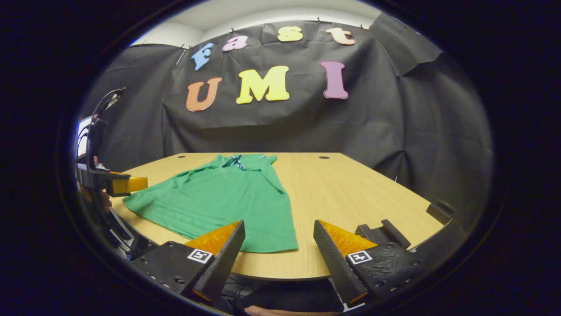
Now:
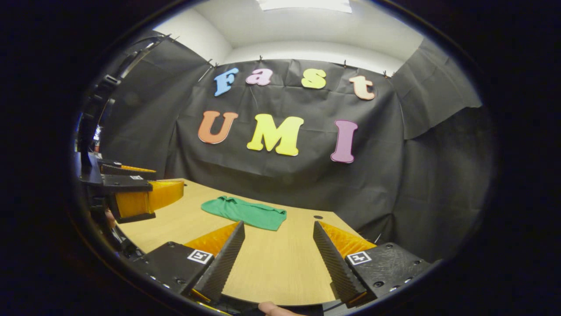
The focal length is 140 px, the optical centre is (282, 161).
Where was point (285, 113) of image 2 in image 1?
[268, 64]
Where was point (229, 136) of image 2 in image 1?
[216, 98]
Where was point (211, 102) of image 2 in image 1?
[193, 76]
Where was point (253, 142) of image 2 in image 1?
[241, 97]
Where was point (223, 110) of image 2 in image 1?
[206, 79]
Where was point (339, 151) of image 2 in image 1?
[331, 88]
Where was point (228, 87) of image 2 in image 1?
[206, 59]
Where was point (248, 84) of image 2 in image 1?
[225, 51]
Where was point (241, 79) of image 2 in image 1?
[218, 49]
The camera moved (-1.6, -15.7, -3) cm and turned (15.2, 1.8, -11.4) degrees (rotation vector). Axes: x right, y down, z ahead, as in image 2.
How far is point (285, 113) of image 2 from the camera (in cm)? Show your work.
Match in image 1: (268, 64)
Lens distortion: too large to triangulate
Depth ≈ 96.1 cm
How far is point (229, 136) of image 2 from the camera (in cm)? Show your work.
Match in image 1: (216, 98)
Lens distortion: too large to triangulate
Depth ≈ 96.6 cm
